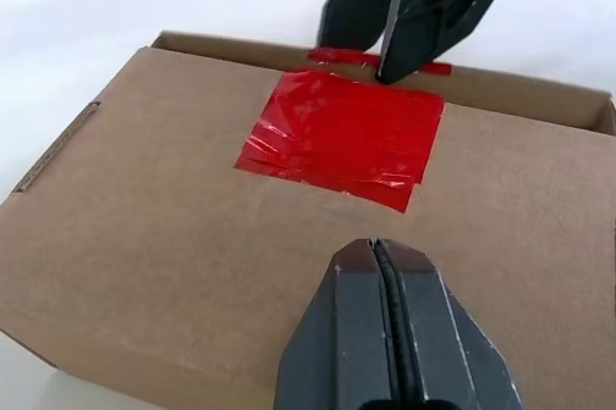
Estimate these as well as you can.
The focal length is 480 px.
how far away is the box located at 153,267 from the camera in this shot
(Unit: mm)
approximately 103 mm
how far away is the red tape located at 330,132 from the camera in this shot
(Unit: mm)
approximately 125 mm
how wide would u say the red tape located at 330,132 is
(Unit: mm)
approximately 45 mm
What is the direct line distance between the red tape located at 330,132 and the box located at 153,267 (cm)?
approximately 5.5 cm
